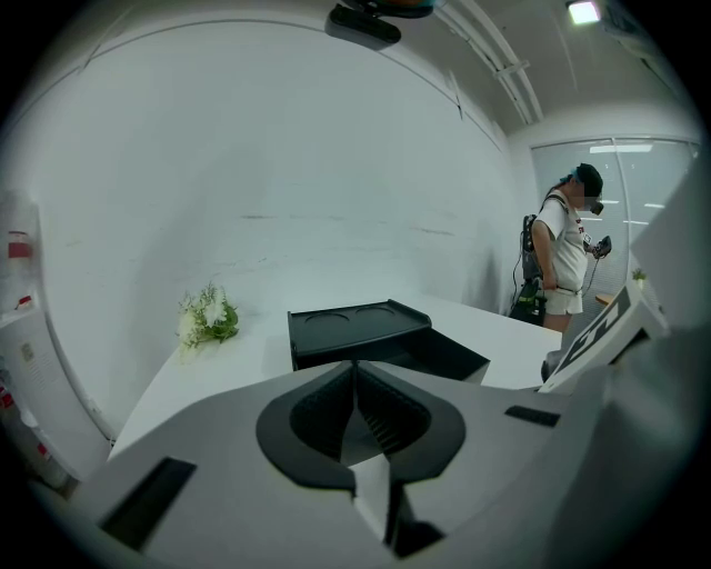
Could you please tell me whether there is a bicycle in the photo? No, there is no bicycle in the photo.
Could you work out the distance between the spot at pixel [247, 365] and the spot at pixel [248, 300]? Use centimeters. roughly 26.1 cm
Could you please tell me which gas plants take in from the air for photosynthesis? Plants take in carbon dioxide for photosynthesis.
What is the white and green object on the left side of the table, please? It is a small bunch of white flowers with green leaves.
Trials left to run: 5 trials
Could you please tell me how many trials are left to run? 5 trials
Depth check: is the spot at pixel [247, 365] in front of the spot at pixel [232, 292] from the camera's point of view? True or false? true
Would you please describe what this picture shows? A gripper is held in front of a white table with a black container and some flowers on it, while a person wearing a cap and a backpack stands off to the right.
